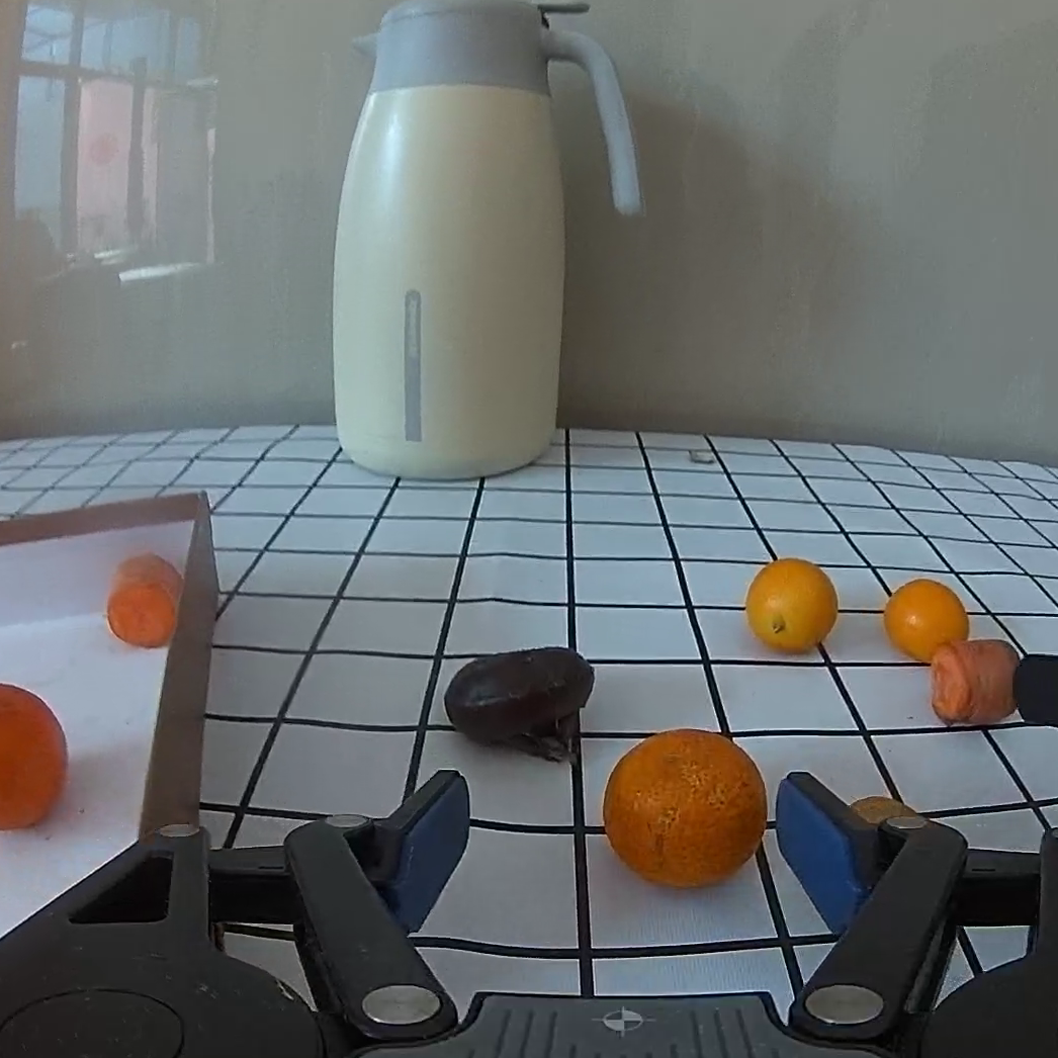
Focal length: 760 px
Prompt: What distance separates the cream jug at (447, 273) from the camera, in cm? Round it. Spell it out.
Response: thirty-five centimetres

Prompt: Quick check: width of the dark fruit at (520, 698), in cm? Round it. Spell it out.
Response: four centimetres

